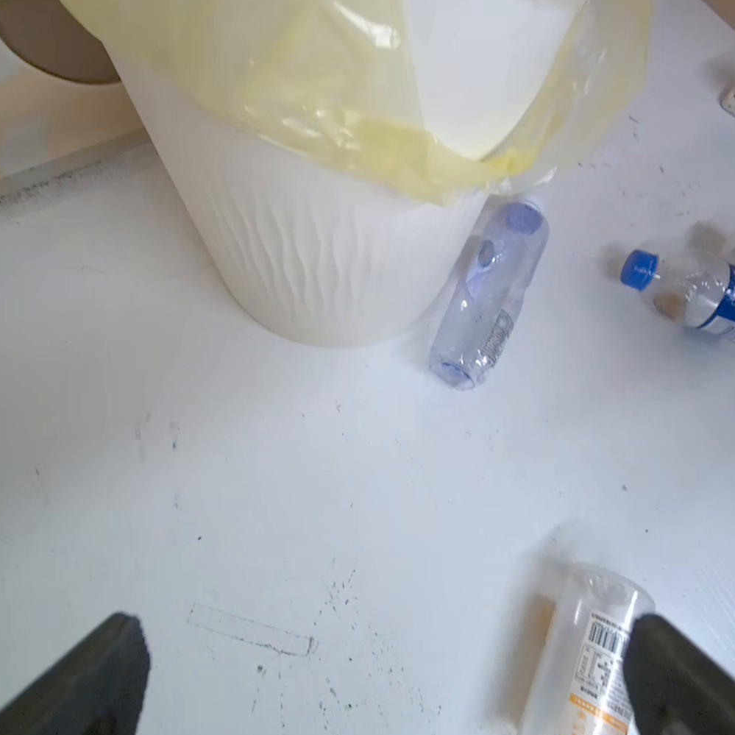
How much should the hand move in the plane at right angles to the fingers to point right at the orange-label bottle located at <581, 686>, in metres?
The move is 0.114 m to the right and 0.202 m down.
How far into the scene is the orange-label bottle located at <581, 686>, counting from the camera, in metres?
I'd say 0.290 m.
